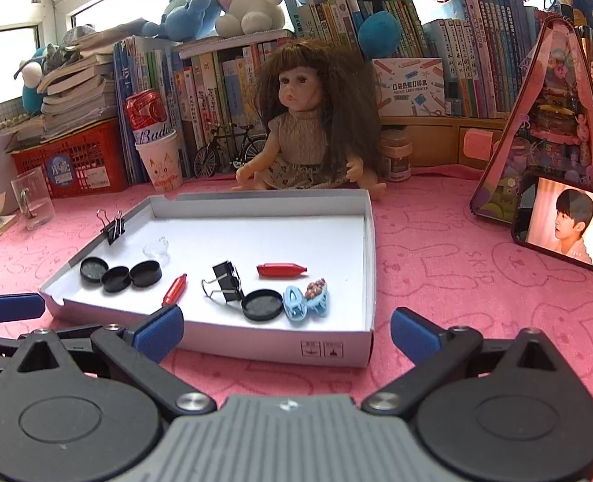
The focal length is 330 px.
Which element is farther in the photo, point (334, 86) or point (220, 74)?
point (220, 74)

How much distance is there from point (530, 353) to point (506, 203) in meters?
0.32

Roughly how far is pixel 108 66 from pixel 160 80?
4.84 inches

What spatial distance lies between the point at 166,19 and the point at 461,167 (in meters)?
0.61

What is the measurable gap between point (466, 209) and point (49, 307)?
49.1 centimetres

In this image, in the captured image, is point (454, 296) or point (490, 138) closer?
point (454, 296)

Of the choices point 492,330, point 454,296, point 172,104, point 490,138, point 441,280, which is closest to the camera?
point 492,330

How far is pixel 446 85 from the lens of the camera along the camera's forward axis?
45.3 centimetres

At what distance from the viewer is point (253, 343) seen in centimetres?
20.3

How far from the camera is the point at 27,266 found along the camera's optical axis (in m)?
0.36

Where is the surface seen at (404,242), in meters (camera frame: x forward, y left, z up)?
(0.334, -0.114, -0.002)

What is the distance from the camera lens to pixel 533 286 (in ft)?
0.79

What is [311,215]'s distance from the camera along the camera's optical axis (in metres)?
0.40

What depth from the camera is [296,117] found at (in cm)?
44.5

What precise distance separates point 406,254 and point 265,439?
290 mm

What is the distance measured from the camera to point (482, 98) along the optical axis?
451mm

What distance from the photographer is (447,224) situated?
354mm

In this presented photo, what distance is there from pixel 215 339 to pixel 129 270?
6.21 inches

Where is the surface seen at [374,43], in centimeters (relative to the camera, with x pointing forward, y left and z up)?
(44.4, -12.6, 31.2)

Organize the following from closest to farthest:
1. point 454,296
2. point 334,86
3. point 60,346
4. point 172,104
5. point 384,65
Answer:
point 60,346 → point 454,296 → point 334,86 → point 384,65 → point 172,104

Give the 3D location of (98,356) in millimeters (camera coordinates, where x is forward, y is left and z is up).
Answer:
(73, 53, -32)

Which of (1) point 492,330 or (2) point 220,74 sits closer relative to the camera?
(1) point 492,330

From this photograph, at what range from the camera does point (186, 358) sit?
22.0 cm
